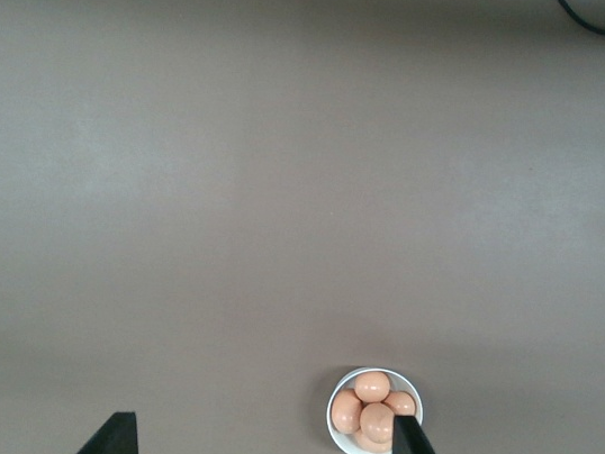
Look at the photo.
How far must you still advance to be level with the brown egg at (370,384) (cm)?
34.9 centimetres.
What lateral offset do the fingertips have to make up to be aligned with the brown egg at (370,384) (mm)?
103 millimetres right.
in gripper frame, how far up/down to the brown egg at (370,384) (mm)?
126 millimetres down.
